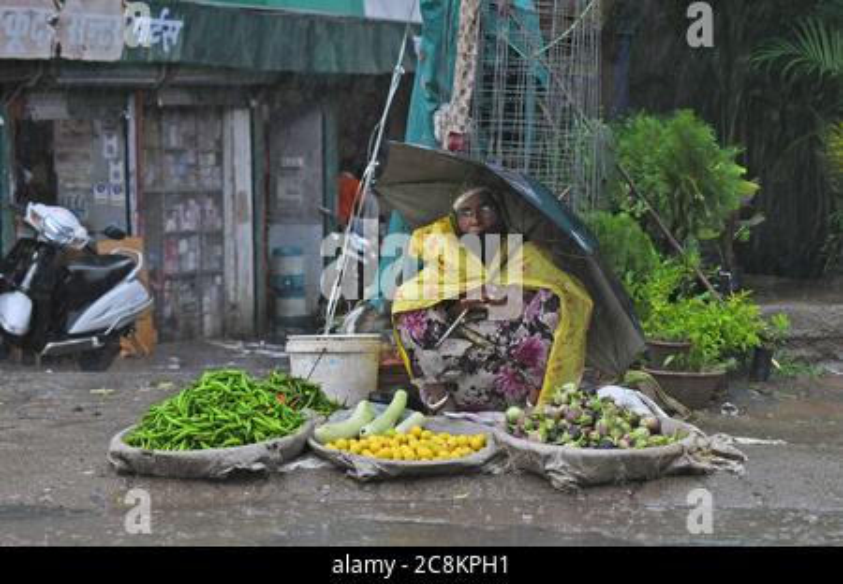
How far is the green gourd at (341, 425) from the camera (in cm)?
714.1
